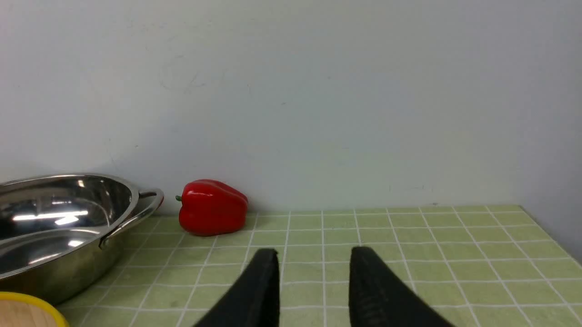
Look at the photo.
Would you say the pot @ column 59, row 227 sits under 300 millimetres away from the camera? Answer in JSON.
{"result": false}
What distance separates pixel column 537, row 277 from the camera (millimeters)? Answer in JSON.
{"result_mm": 447}
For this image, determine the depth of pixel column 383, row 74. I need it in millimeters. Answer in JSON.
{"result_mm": 544}
